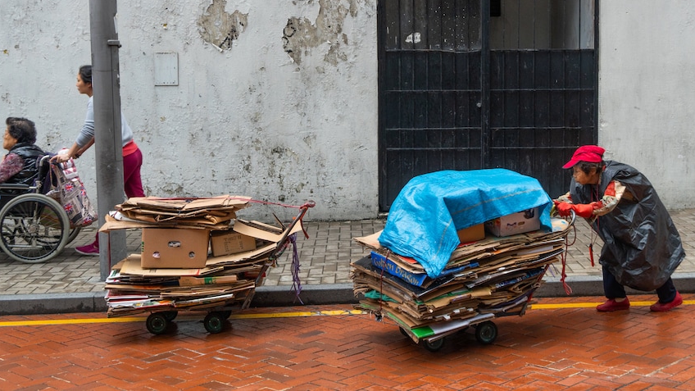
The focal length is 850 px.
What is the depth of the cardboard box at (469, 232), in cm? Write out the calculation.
Edge pixels: (458, 238), (485, 230)
Real size ≈ 18.5 cm
Size in the image = √((485 - 458)² + (238 - 230)²) = 28 px
Depth = focal length · real size / size in the image = 850 · 18.5 / 28 = 561.6 cm
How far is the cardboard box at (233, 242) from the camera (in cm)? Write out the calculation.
Edge pixels: (211, 245), (256, 241)
Real size ≈ 33.0 cm
Size in the image = √((256 - 211)² + (245 - 241)²) = 45 px
Depth = focal length · real size / size in the image = 850 · 33.0 / 45 = 623.3 cm
